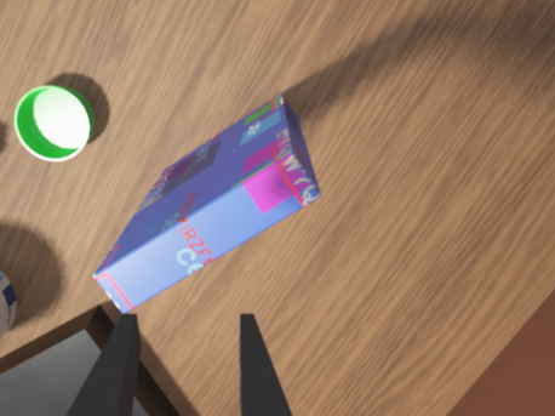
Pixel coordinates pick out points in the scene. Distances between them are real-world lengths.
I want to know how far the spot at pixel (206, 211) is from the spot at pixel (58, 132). 19.1 cm.
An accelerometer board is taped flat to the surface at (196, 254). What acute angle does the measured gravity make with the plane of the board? 90°.
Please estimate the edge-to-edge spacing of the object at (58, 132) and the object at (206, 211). 5.1 cm.
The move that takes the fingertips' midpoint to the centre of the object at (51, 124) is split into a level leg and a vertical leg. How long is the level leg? 11.6 cm.
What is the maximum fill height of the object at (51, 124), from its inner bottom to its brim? 1.6 cm.
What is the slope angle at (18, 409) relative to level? 0°.
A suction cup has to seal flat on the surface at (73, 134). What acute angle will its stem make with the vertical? 0°.
